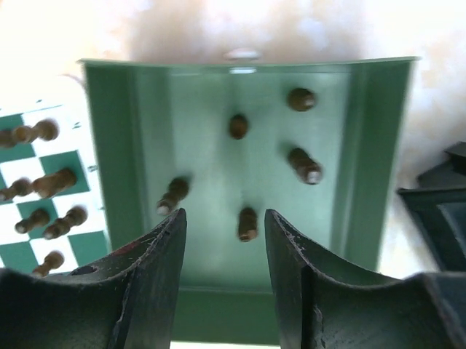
**am i left of the green tray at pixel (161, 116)
Write 1 for yes and 0 for no.**
0

**Are my fingertips within 10 centimetres of the board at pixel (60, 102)? Write 1 for yes and 0 for no.**
0

**tcp to the small dark brown plastic pawn at pixel (308, 170) along the approach axis, how far**
around 3.7 centimetres

**Should the end effector go left or right so it's aligned with the small dark brown plastic pawn at pixel (308, 170)?**
right

**Looking at this photo, what's the depth of the green tray?**
around 22.5 centimetres

